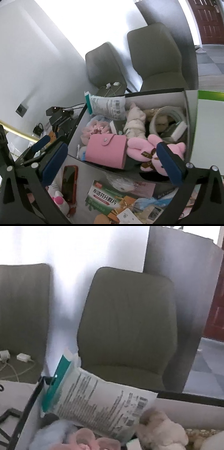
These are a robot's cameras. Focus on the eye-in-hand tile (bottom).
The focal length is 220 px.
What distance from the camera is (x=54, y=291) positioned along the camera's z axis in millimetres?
1103

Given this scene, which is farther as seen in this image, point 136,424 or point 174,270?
point 174,270

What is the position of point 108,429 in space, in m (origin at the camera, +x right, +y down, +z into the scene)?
(-0.004, 0.122, 0.276)

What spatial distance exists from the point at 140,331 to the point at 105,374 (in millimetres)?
254

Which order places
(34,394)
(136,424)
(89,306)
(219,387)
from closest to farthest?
1. (34,394)
2. (136,424)
3. (89,306)
4. (219,387)

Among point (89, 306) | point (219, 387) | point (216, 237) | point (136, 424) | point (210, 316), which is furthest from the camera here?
point (210, 316)

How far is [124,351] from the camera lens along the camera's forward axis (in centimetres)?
105.4

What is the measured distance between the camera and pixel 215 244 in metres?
0.963

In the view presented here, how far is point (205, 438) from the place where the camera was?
0.277 meters

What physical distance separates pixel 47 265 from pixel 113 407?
92.4cm

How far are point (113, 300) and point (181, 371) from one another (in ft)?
1.983

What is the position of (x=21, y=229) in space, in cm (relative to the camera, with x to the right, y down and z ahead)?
(-43.8, -58.0, 96.8)

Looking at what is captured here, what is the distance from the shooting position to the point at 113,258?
103.0 cm

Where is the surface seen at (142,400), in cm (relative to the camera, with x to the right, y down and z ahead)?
(4.0, 8.0, 27.4)

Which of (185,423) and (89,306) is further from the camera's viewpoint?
(89,306)

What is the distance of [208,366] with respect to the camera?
2.169 meters

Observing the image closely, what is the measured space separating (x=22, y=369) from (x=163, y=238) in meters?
0.900

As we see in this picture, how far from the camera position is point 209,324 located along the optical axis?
2.777 m

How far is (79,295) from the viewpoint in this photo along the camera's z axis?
3.637 ft

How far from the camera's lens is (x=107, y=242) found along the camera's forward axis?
3.274 feet

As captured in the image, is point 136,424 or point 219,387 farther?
point 219,387

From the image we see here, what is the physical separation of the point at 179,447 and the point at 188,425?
7.4 cm

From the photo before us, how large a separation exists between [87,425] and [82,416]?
0.015 meters
